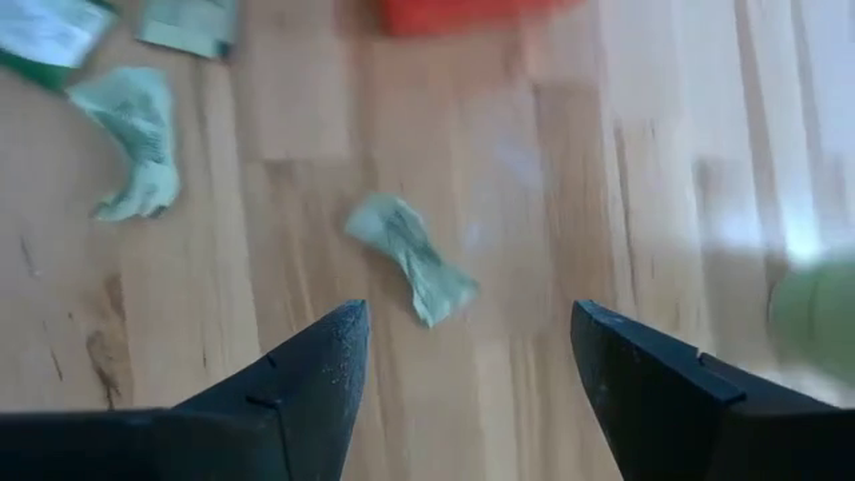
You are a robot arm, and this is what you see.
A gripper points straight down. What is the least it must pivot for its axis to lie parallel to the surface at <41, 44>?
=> 87°
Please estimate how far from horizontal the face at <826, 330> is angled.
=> 74°
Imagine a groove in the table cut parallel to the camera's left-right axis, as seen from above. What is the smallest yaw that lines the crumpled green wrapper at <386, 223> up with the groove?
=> 50°
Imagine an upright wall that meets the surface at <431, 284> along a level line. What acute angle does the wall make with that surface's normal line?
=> 16°
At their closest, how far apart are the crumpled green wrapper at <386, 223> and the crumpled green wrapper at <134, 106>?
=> 6 centimetres
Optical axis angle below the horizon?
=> 75°
